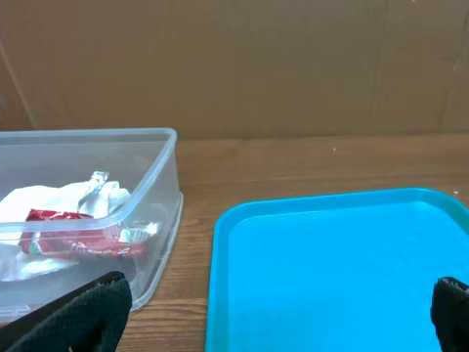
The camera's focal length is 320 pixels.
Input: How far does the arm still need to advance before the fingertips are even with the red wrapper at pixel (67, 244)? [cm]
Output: 12.2 centimetres.
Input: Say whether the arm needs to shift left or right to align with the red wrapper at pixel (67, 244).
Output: Left.
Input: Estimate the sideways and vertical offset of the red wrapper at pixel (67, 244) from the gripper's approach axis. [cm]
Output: Left 16.4 centimetres, then down 8.0 centimetres.
